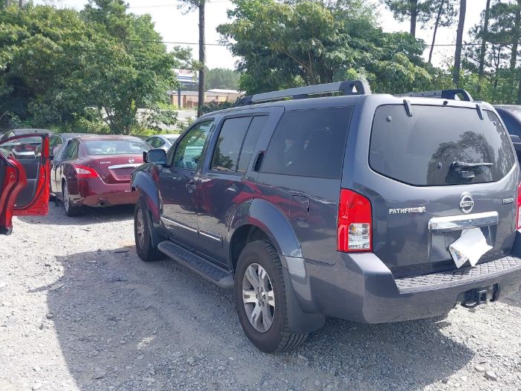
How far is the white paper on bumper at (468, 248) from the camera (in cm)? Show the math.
Opposite edges: (454, 262), (483, 233)
Real span ≈ 28.3 cm
Span in pixels = √((483 - 454)² + (262 - 233)²) = 41 px
Focal length ≈ 490 px
Distance = focal length · real span / span in pixels = 490 · 28.3 / 41 = 338.2 cm
